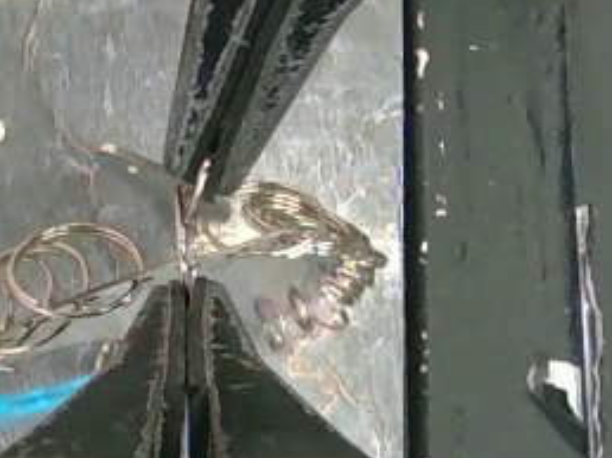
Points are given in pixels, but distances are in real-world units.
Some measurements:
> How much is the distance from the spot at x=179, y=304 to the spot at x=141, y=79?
21.1 cm
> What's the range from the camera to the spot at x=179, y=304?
13.6 cm
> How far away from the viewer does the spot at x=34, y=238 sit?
30.6 cm
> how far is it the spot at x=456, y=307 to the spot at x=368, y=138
6.9 cm
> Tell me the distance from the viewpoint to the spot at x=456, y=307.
34.6 cm
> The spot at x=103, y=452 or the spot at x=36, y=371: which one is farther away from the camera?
The spot at x=36, y=371
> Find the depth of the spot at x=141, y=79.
33.3 cm
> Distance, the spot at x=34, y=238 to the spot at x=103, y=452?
23.6 cm
